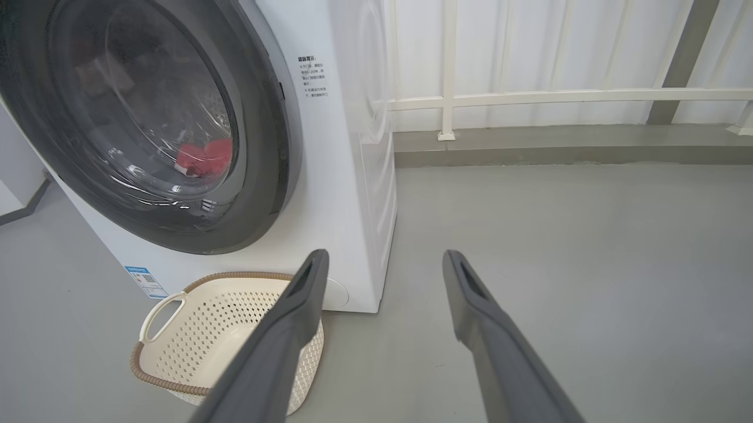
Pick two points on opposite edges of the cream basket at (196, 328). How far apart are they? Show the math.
True size ≈ 24.0 cm
Edge pixels: (155, 384), (238, 272)
Apparent size = √((238 − 155)² + (384 − 272)²) = 139 px
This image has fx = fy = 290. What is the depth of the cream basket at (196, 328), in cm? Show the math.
Distance from the camera = focal length × true size / apparent size = 290 × 24.0 / 139 = 50.1 cm
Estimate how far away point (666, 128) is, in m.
1.12
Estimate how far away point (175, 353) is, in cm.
54.1
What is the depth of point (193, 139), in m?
0.55
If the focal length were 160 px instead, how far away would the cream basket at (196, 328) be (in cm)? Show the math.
Distance from the camera = focal length × true size / apparent size = 160 × 24.0 / 139 = 27.6 cm
